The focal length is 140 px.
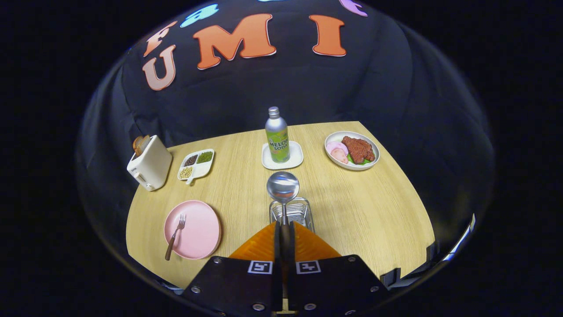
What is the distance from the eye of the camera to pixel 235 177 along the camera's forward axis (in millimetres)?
441

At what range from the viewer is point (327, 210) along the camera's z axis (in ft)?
1.059

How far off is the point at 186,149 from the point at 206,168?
282 millimetres

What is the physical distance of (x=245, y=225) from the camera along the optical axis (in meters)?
0.316

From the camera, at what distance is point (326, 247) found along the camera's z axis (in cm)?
8.8

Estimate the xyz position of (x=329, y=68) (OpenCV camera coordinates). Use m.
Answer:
(0.189, -0.466, 0.462)

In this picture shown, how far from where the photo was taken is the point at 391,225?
254mm

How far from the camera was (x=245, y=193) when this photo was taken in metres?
0.392

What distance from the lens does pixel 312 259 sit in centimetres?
7.3

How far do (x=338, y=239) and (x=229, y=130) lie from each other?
2.442 ft

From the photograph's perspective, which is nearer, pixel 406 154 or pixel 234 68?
pixel 234 68

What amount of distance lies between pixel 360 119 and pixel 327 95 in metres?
0.253

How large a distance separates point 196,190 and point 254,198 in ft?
0.706

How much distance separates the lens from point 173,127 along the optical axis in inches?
27.10

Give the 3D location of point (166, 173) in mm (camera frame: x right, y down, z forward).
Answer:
(-499, 42, 456)

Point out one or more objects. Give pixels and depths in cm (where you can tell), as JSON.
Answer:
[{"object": "fork", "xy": [175, 237], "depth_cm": 26.7}, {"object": "spoon", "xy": [283, 186]}, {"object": "white toaster", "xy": [149, 164]}, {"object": "wire cutlery holder", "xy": [303, 212]}, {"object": "green soda bottle", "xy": [277, 136], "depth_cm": 37.5}, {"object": "pink plate", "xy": [198, 229], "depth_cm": 29.9}]

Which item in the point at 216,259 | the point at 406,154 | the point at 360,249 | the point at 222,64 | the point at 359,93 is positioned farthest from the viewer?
the point at 406,154

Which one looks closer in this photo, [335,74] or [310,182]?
[310,182]
